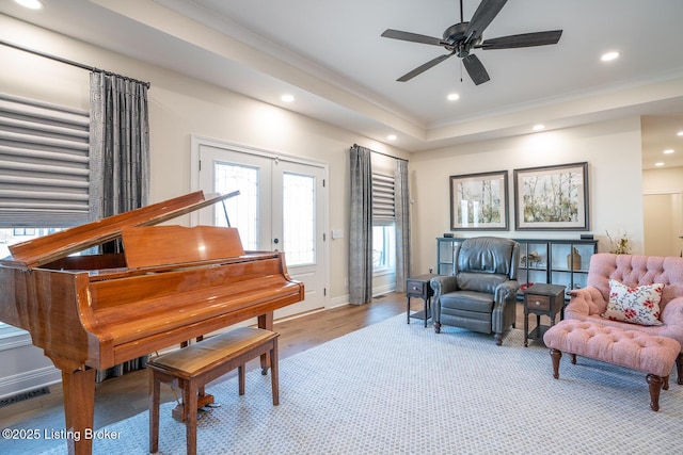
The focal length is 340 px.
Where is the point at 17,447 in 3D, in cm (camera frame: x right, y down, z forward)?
(-182, 124, 189)

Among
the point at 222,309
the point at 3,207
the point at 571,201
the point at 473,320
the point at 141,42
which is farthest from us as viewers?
the point at 571,201

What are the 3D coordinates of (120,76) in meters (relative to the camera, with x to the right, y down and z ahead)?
(-1.86, -1.27, 2.82)

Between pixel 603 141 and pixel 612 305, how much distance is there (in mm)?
3196

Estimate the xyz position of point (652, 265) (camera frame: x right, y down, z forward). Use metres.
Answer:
(2.84, 0.35, 3.07)

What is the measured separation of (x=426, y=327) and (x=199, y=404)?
8.64 ft

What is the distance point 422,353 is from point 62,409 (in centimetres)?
282

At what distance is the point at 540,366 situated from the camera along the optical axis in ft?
9.45

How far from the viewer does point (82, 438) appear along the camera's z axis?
4.77 feet

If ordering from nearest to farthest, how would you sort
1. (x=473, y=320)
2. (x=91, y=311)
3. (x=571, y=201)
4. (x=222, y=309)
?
(x=91, y=311)
(x=222, y=309)
(x=473, y=320)
(x=571, y=201)

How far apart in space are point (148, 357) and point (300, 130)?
10.6 feet

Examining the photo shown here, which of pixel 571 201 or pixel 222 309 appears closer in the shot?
pixel 222 309

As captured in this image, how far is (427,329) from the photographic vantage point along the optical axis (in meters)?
3.89

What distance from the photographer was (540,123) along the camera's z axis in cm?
507

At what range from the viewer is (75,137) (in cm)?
265

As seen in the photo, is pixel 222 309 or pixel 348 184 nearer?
pixel 222 309

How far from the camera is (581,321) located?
2.87 metres

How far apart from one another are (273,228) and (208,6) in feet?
7.81

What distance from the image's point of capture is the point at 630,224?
188 inches

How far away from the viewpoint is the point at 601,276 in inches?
130

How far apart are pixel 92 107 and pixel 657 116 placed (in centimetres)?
689

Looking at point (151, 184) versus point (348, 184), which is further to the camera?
point (348, 184)

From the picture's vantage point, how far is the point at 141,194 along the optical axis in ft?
9.47
